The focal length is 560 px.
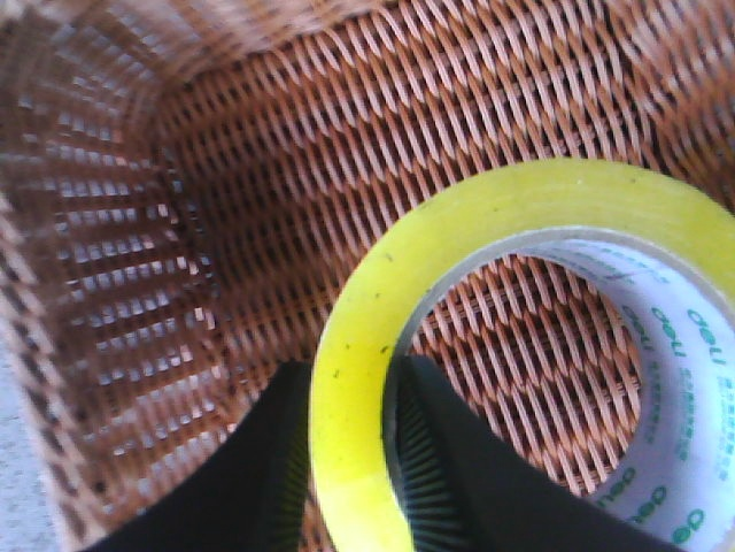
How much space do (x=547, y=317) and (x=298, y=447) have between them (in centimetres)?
13.1

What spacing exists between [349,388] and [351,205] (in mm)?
113

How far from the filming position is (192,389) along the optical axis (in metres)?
0.205

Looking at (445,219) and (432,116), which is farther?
(432,116)

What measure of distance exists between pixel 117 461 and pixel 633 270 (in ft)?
0.514

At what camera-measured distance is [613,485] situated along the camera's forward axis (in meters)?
0.145

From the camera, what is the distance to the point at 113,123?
214 mm

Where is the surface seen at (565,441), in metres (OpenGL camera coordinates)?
(0.069, -0.067, -0.200)

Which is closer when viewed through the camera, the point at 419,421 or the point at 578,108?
the point at 419,421

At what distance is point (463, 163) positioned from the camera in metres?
0.207

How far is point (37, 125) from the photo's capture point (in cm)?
19.0

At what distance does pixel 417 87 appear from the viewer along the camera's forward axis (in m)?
0.210

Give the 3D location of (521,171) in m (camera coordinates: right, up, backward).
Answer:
(0.030, 0.015, -0.109)

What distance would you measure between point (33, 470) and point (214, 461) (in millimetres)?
211

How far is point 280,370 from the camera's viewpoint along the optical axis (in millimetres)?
108

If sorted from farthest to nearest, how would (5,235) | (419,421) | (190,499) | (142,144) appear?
(142,144) → (5,235) → (419,421) → (190,499)

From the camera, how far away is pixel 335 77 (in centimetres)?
21.5

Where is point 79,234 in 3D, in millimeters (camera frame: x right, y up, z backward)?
(-97, 6, -192)

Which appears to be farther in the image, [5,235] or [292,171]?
[292,171]

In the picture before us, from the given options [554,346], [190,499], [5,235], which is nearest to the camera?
[190,499]

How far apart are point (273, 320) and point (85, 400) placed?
68 mm

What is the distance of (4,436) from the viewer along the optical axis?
0.787 ft

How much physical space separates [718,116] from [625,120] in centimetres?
3.4
